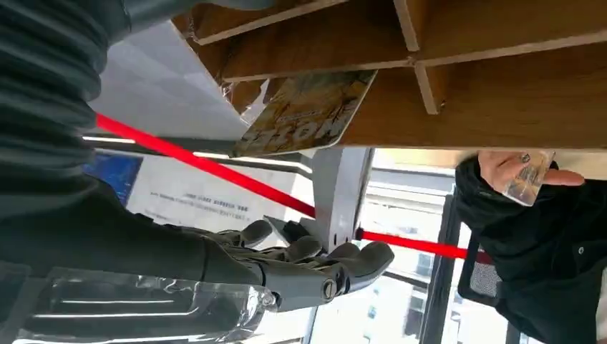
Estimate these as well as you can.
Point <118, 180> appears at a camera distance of 5.4 m.
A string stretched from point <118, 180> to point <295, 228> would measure 5.2 m.
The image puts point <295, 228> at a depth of 1.3 m.
